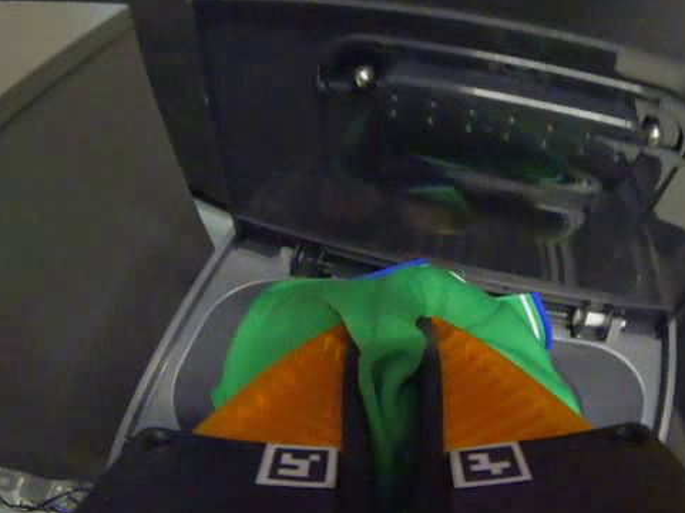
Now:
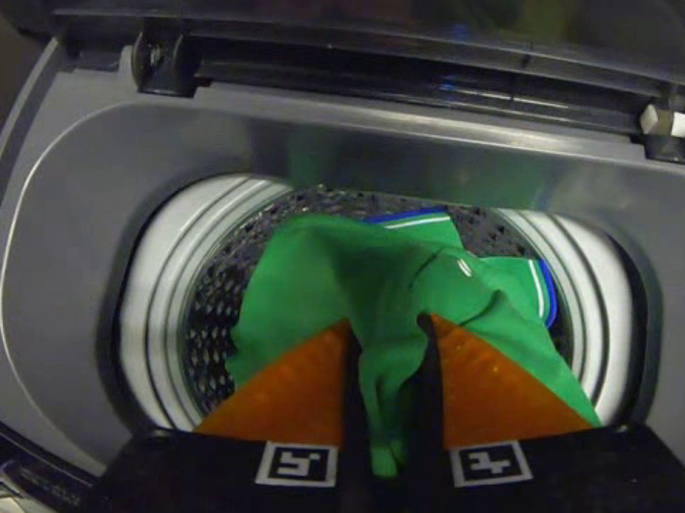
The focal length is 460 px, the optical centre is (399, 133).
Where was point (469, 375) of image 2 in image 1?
on the gripper
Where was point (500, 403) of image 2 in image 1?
on the gripper
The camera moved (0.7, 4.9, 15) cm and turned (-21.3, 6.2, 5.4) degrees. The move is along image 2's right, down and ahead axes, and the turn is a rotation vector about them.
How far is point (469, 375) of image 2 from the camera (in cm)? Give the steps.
Same point in image 1: it moves with the camera, so can't triangulate
Estimated depth ≈ 10.1 cm
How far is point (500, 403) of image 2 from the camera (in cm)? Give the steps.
Same point in image 1: it moves with the camera, so can't triangulate
Estimated depth ≈ 8.7 cm
